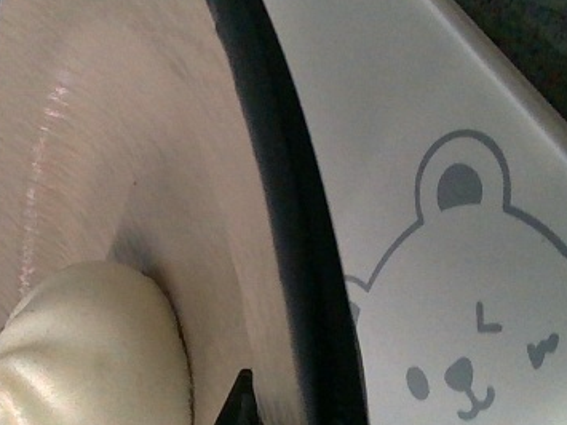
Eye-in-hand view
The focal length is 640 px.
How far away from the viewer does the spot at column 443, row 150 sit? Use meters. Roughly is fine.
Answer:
0.19 meters
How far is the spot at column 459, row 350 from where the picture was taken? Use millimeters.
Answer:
184 millimeters
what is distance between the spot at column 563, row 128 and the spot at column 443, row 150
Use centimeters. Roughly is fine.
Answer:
4 centimeters
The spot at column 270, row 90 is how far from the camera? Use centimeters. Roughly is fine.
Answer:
6 centimeters
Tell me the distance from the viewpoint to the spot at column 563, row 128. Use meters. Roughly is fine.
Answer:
0.16 meters
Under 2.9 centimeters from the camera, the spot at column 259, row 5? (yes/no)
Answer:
No
